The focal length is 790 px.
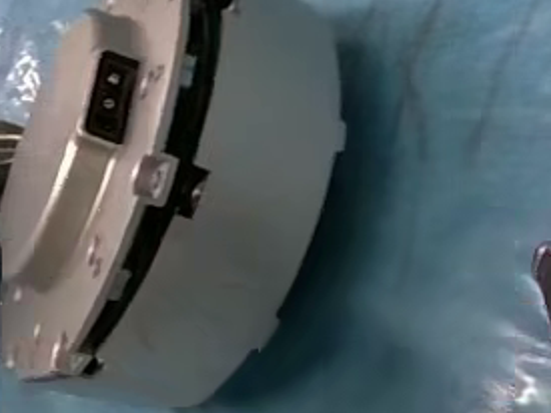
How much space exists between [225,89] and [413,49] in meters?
0.050

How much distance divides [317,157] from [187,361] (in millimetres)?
43

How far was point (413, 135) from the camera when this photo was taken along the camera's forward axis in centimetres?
14.7

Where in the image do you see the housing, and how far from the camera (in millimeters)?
[195,197], 121 millimeters

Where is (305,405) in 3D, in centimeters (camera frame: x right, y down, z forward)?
(0.5, 3.6, 14.7)

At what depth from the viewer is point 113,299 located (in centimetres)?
12.6

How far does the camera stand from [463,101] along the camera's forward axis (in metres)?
0.141

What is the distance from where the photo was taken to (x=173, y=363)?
0.137 m

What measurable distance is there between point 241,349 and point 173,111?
0.047m

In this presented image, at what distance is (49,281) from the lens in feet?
0.455

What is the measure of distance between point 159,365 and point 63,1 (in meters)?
0.253

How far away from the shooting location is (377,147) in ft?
0.504

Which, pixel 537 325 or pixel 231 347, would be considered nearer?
pixel 537 325

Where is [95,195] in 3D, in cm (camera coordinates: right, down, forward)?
(-2.9, -0.2, 12.7)

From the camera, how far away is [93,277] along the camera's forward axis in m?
0.126

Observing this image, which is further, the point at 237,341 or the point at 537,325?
the point at 237,341

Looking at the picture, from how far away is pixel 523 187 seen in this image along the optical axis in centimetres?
12.6
